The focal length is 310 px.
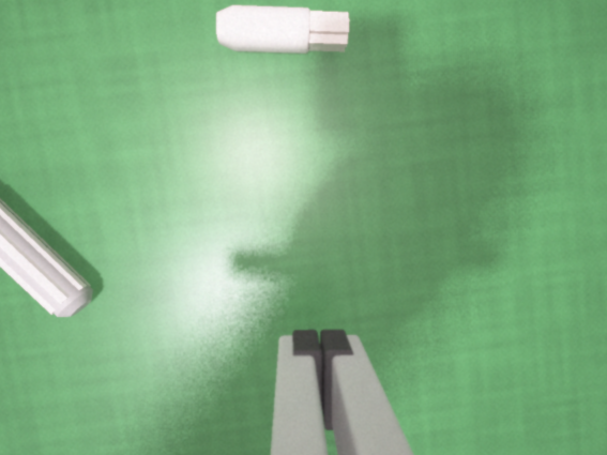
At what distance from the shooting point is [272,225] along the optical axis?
0.444 ft

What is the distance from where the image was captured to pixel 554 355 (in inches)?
5.83

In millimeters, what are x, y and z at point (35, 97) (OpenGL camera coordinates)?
(-111, 53, -125)

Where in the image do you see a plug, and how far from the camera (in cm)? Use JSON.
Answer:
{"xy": [282, 29], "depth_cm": 11.7}

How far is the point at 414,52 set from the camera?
132 mm

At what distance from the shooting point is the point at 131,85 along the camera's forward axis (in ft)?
0.42

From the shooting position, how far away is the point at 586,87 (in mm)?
138

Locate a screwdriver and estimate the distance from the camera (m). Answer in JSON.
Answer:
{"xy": [17, 248], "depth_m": 0.116}

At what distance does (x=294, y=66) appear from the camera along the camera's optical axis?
130 mm

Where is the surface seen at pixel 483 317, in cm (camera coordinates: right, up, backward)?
(8.1, -4.1, -14.5)

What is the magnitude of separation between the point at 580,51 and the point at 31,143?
23.4cm

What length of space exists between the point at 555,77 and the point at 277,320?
0.16 meters

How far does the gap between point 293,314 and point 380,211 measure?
0.194 feet

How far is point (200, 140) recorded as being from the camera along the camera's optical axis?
0.13 meters

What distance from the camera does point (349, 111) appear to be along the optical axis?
0.13 m

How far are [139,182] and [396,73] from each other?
11.8 centimetres
